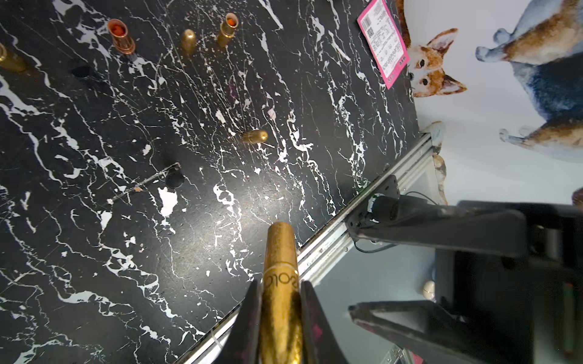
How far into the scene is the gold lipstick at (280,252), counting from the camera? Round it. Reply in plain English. In camera coordinates, the gold lipstick at (280,252) has a depth of 12 cm.
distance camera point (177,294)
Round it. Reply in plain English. Point (177,294) has a depth from the camera of 32 cm.
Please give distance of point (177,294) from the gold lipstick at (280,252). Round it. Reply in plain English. As the crow flies, point (177,294) to the gold lipstick at (280,252) is 29 cm.
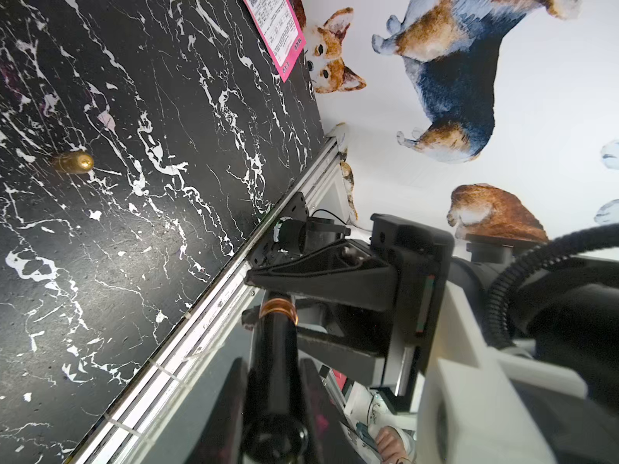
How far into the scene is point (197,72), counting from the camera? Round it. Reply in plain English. In camera coordinates, point (197,72) has a depth of 34 cm.
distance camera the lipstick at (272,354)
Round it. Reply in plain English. The lipstick at (272,354) has a depth from the camera of 10 cm.
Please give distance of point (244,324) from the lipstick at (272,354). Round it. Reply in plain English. As the crow flies, point (244,324) to the lipstick at (272,354) is 6 cm.
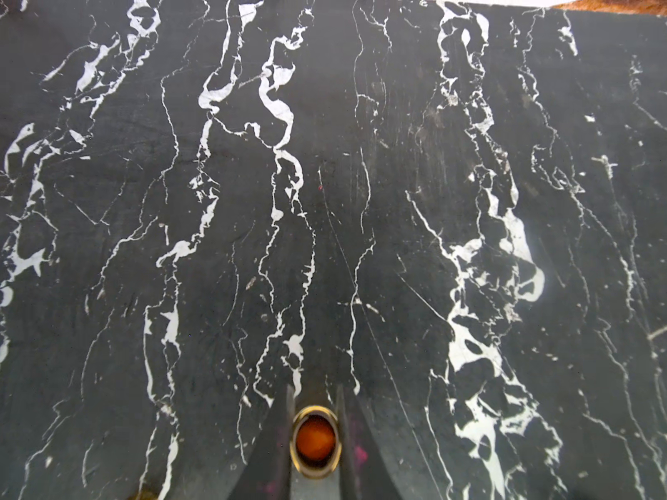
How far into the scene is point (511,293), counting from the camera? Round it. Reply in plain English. In camera coordinates, point (511,293) has a depth of 16 cm.
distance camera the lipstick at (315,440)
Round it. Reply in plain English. The lipstick at (315,440) has a depth from the camera of 8 cm.
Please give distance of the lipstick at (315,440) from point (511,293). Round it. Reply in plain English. As the crow flies, the lipstick at (315,440) to point (511,293) is 13 cm.
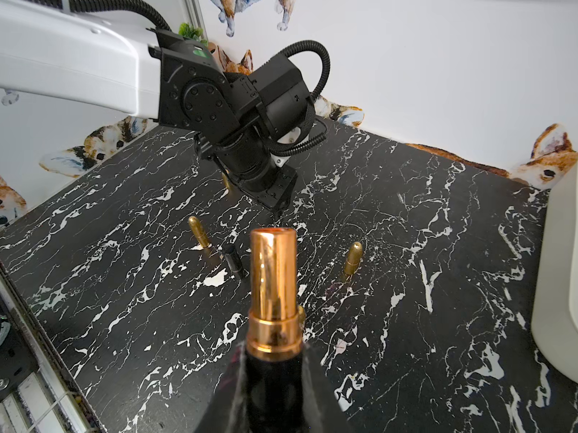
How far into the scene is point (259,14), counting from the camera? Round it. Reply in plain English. In camera coordinates, point (259,14) has a depth of 63 cm.
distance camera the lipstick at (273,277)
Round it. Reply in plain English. The lipstick at (273,277) has a depth from the camera of 7 cm.
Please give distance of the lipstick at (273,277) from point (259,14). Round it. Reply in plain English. As the crow flies, the lipstick at (273,277) to point (259,14) is 76 cm.
